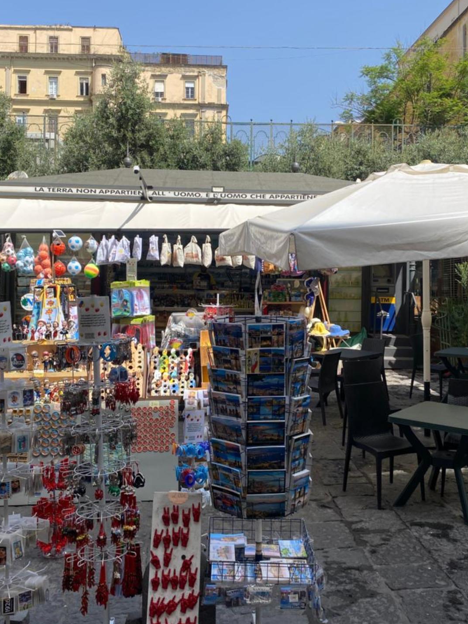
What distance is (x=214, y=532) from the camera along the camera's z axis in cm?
341

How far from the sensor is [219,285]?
12.1 meters

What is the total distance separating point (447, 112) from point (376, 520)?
932 inches

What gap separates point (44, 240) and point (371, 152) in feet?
39.8

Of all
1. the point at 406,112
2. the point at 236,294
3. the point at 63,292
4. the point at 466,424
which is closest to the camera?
the point at 466,424

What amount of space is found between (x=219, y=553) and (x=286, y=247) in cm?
248

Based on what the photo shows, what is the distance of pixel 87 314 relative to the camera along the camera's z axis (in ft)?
11.2

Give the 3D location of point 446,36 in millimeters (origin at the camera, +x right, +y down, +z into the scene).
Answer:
(10268, -13323, 30146)

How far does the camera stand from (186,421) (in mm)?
5626

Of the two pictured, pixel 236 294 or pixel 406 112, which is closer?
pixel 236 294

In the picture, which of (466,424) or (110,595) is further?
(466,424)

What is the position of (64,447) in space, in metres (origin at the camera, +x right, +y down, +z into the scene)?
(-0.90, 0.72, 3.38)

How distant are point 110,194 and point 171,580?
28.3ft

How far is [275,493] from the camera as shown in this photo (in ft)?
10.3

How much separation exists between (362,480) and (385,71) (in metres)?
26.7

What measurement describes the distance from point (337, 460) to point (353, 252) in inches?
113

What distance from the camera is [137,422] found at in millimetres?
5425

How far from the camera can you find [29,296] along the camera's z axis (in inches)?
331

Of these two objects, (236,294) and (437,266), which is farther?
(437,266)

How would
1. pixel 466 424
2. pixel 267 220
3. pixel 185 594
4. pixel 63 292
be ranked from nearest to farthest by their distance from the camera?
pixel 185 594
pixel 466 424
pixel 267 220
pixel 63 292

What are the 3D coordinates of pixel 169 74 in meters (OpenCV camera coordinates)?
(-4.98, -18.38, 48.24)

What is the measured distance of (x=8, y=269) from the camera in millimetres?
9734

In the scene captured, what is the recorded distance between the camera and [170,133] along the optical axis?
21.4 metres
